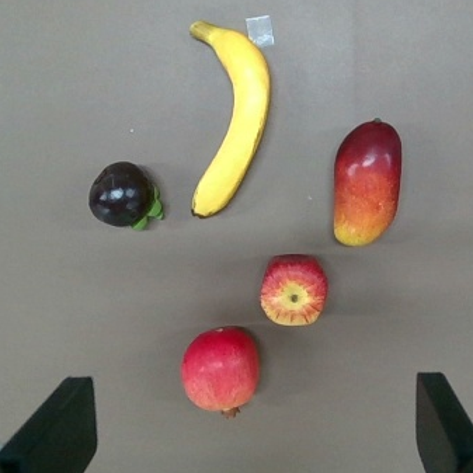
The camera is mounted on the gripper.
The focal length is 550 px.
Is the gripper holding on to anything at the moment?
No, there is nothing between its two dark fingers.

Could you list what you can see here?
I can see a banana, a mango, a dark purple round fruit with green leaves, two round red fruits, a scrap of tape and two dark gripper fingers on a grey surface.

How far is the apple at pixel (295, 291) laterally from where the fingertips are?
11 mm right

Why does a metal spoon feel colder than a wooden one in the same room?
Metal conducts heat away from your hand faster than wood does, so it feels colder even at the same temperature.

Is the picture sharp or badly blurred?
Fairly sharp, slightly grainy

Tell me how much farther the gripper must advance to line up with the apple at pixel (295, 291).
About 335 mm

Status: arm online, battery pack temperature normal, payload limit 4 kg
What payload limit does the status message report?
4 kg

